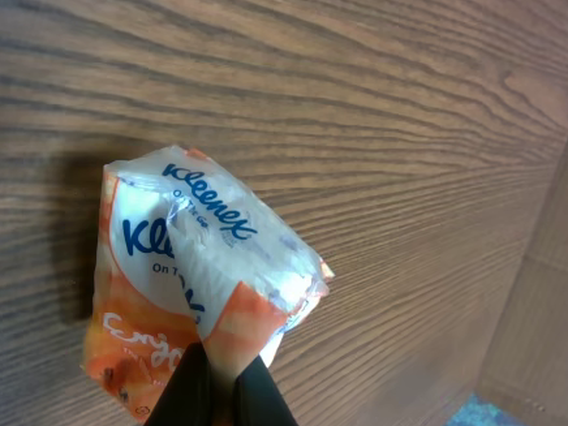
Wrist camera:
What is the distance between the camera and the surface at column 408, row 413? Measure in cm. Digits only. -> 44.9
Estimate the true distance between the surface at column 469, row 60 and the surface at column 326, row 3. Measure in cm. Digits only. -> 15.2
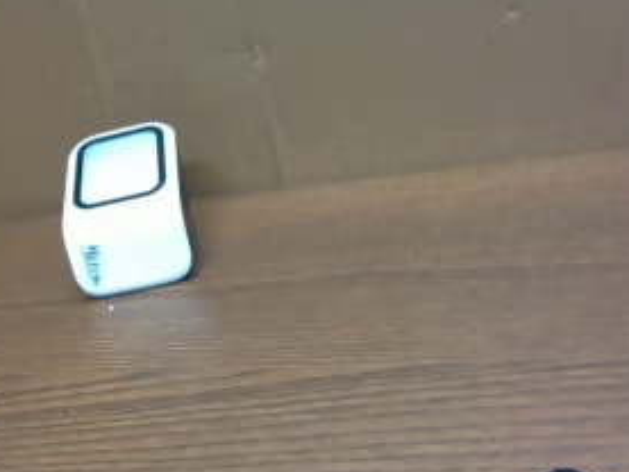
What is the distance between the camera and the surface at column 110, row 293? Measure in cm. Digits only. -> 53.6
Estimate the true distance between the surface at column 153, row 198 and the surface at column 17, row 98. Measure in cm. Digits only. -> 23.5
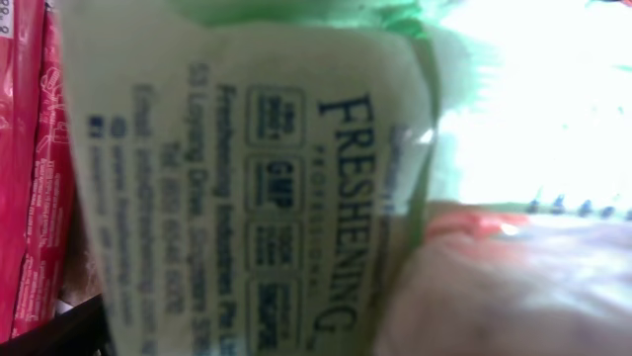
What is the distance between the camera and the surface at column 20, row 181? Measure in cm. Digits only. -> 8.1
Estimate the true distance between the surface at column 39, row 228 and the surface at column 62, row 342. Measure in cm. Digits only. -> 3.9
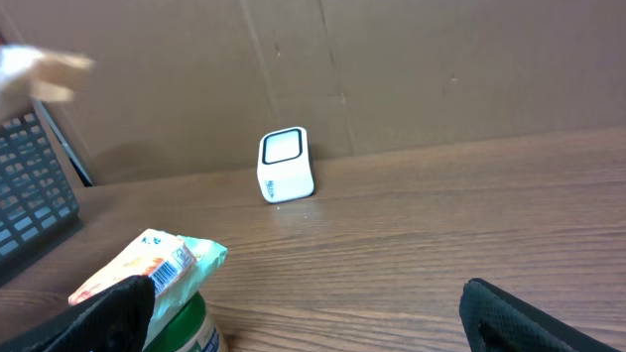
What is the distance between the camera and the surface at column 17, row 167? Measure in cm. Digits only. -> 54.9
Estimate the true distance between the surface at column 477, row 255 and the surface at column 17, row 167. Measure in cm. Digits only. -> 72.7
